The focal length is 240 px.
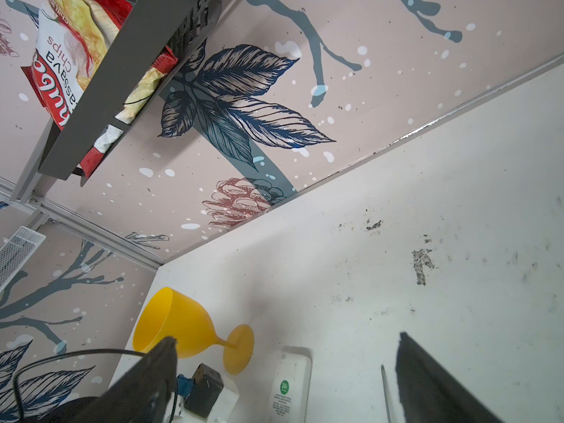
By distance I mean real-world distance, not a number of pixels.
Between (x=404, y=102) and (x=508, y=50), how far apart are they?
14.7cm

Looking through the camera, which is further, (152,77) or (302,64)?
(302,64)

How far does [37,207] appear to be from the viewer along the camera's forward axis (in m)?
0.696

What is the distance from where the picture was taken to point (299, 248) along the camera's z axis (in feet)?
1.531

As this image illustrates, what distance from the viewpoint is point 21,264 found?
0.607 meters

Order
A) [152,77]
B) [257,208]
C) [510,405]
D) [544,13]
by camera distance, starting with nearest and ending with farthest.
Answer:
[510,405], [152,77], [544,13], [257,208]

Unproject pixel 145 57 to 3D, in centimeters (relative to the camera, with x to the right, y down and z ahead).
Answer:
(-14.5, -15.4, 25.9)

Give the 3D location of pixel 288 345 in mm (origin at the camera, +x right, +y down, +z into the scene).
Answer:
(11, 193, 373)

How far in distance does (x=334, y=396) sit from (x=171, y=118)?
0.532 m

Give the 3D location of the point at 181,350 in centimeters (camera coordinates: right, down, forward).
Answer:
(-13.7, 17.7, 33.6)

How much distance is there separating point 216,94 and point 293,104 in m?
0.146

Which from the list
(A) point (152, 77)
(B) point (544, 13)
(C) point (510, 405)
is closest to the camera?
(C) point (510, 405)

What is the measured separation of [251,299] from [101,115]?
366 mm

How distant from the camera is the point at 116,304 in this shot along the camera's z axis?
0.795 meters

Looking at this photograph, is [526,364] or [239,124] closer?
[526,364]

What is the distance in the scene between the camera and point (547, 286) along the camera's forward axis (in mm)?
224

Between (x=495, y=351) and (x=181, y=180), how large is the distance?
0.642m

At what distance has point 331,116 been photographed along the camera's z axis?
0.462 meters

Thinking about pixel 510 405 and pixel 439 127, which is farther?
pixel 439 127

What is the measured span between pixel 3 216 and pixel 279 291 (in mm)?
777

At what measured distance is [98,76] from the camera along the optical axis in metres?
0.272

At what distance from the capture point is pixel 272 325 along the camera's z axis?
0.413m

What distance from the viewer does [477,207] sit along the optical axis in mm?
299
